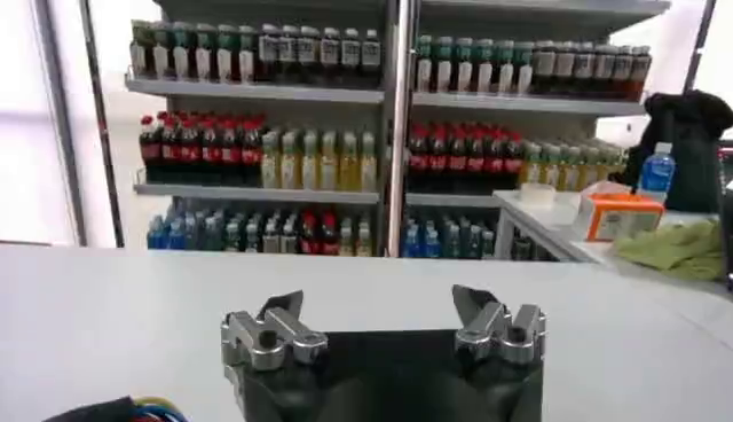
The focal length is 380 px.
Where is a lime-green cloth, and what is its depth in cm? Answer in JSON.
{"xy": [680, 249], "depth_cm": 67.0}
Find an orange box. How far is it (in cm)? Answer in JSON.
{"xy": [614, 215], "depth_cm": 80.4}
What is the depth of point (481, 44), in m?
1.319
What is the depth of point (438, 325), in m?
0.481
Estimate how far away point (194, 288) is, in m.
0.540
